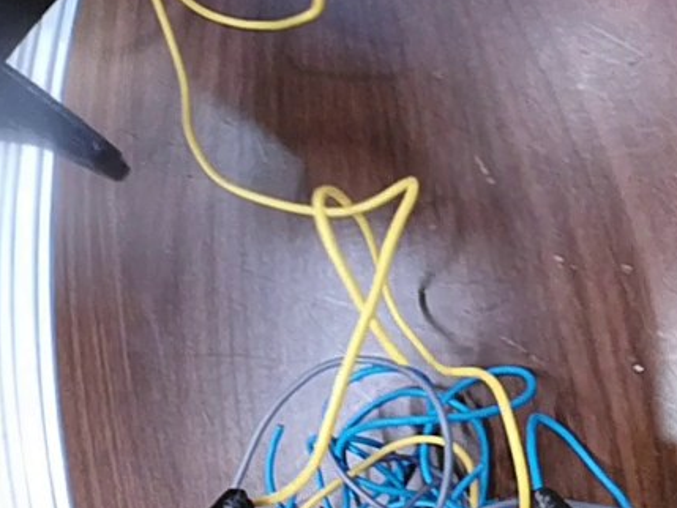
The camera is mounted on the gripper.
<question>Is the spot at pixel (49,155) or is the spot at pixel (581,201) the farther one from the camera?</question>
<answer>the spot at pixel (49,155)</answer>
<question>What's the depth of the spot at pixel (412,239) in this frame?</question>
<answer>approx. 15.3 cm</answer>
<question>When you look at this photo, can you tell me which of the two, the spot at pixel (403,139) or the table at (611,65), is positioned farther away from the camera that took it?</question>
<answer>the spot at pixel (403,139)</answer>
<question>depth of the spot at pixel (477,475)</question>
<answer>approx. 13.0 cm</answer>
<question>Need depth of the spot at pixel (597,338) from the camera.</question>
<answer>approx. 12.5 cm</answer>
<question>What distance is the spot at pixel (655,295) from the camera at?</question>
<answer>approx. 11.8 cm</answer>
